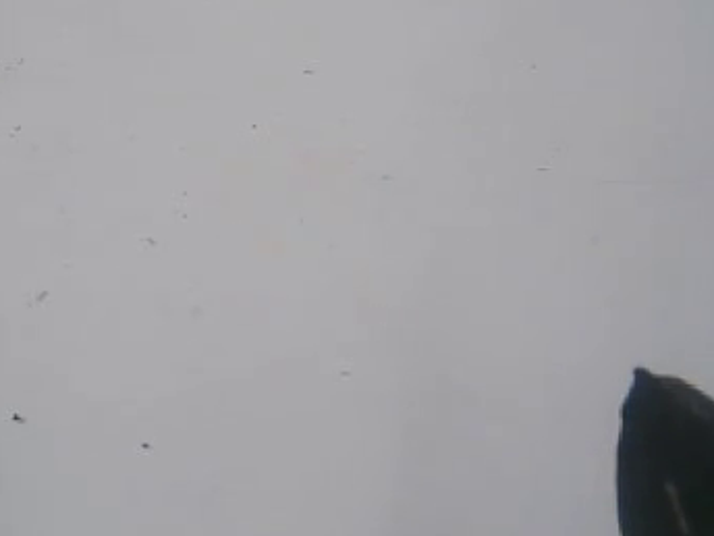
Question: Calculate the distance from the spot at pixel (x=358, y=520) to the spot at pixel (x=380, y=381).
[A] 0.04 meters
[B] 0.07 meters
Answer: A

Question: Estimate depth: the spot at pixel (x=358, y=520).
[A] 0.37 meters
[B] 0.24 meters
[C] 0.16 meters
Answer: B

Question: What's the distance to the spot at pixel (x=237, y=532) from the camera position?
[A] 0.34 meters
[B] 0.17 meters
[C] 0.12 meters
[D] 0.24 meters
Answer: D

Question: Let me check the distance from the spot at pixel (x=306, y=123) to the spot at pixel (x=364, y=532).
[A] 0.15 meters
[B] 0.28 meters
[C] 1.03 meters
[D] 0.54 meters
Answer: A

